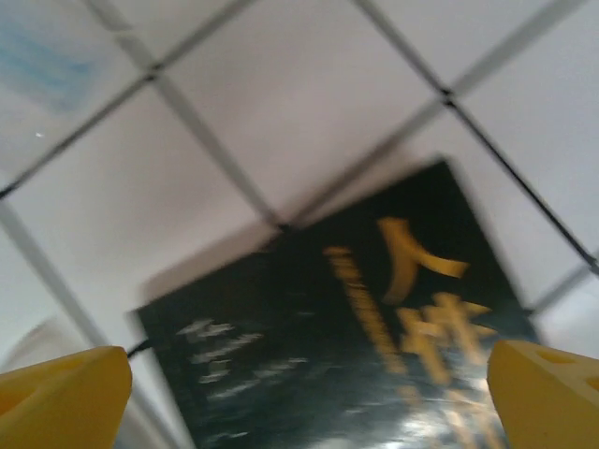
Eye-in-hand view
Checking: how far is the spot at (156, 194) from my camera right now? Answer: That's 17.7cm.
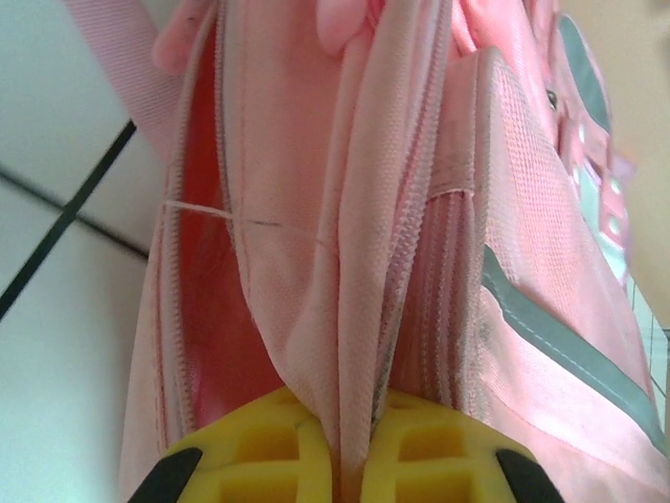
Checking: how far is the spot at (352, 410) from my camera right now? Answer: That's 6.6cm.
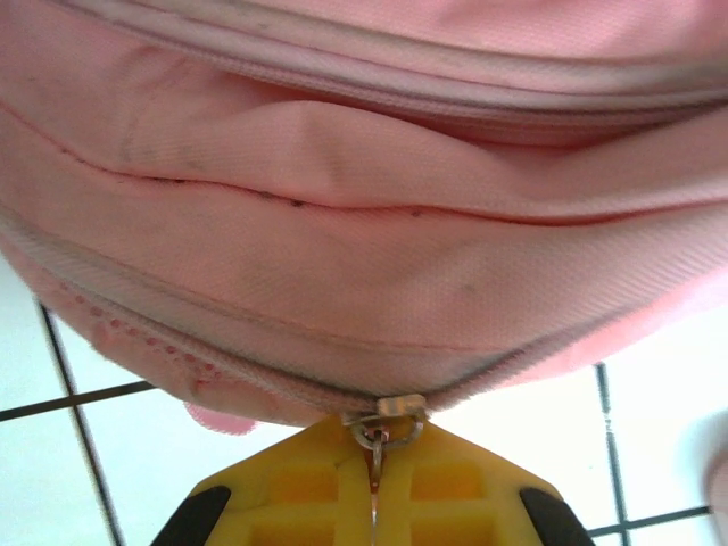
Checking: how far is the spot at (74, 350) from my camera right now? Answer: That's 16.5cm.
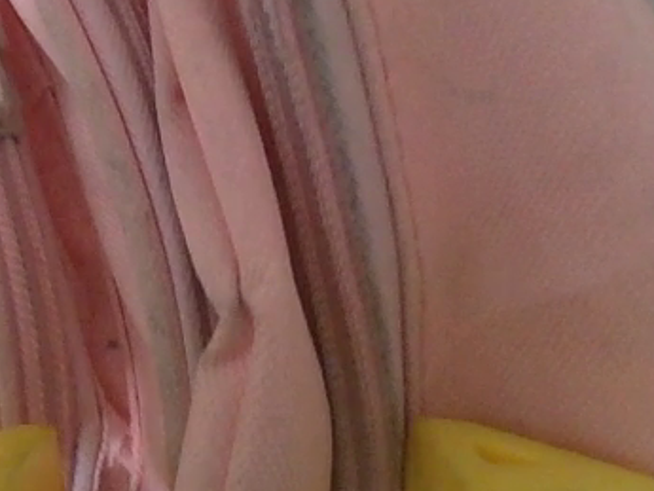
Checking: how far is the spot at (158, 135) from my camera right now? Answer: That's 9.8cm.
